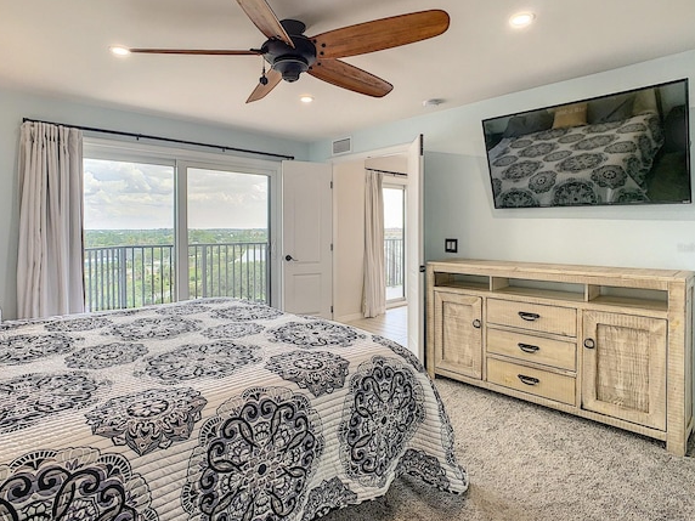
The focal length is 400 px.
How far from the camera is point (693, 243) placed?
2606mm

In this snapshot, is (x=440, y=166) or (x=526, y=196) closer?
(x=526, y=196)

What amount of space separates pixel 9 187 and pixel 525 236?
4300 millimetres

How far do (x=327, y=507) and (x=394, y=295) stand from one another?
17.8ft

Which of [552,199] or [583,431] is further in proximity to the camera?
[552,199]

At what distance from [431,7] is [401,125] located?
219cm

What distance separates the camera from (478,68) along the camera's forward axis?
2761 millimetres

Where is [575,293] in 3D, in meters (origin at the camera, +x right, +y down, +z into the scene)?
(1.70, 0.24, 3.05)

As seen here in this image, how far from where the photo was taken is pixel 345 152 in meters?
4.72

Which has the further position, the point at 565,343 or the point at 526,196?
the point at 526,196

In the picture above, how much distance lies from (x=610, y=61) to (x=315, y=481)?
3082 millimetres

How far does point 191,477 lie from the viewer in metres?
1.18

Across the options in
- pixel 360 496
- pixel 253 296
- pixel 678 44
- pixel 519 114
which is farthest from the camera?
pixel 253 296

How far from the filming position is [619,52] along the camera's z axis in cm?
254

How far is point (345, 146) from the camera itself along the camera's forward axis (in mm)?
4713

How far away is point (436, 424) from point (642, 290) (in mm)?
1886

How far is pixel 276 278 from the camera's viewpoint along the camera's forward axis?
197 inches

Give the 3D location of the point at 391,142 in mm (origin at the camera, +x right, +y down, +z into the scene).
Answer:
(472, -1266, 4241)

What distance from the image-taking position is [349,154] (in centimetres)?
470

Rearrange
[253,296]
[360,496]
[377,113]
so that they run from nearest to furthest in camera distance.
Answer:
[360,496] → [377,113] → [253,296]

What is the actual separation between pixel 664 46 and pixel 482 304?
2.00m

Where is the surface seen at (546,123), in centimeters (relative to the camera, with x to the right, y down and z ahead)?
(148, -103, 300)

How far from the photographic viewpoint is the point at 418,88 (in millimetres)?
3137
